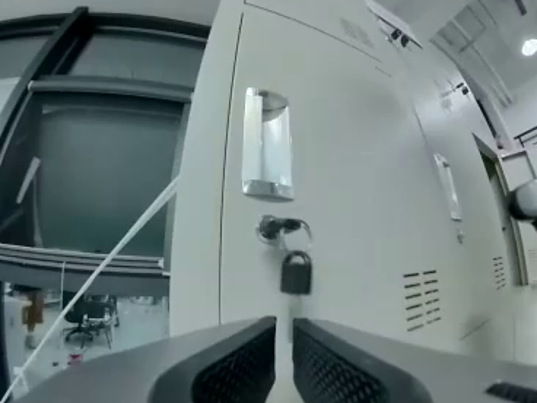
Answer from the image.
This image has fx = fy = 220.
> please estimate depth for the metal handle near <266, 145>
Around 7.0 inches.
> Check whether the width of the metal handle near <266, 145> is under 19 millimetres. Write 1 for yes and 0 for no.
0
